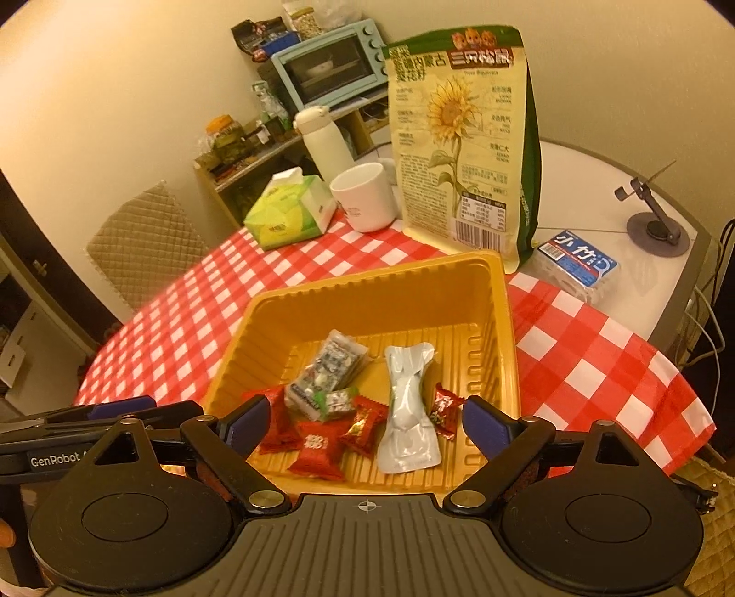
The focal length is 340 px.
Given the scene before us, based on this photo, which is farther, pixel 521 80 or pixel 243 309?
pixel 243 309

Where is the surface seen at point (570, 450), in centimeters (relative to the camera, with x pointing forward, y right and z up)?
(7.9, 5.7, -3.7)

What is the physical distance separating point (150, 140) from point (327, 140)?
108.5 centimetres

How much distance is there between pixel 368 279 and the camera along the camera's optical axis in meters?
0.33

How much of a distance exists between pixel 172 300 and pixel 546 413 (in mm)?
724

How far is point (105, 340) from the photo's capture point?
267.2cm

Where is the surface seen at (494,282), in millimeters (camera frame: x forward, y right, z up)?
(265, 104, 29)

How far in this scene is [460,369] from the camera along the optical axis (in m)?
0.30

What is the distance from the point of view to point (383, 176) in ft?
1.54

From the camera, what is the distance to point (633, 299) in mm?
270

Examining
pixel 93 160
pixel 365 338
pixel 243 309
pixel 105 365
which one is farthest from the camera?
pixel 93 160

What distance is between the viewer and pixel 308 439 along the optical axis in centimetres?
27.6

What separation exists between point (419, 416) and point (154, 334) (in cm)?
59.3

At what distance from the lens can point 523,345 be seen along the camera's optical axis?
0.29 meters

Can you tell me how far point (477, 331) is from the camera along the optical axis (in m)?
0.32

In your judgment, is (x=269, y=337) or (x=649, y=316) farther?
(x=269, y=337)

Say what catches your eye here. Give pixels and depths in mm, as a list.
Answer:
- shallow orange plastic tray [368,284]: 337 mm

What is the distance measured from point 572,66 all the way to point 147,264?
151.3 centimetres
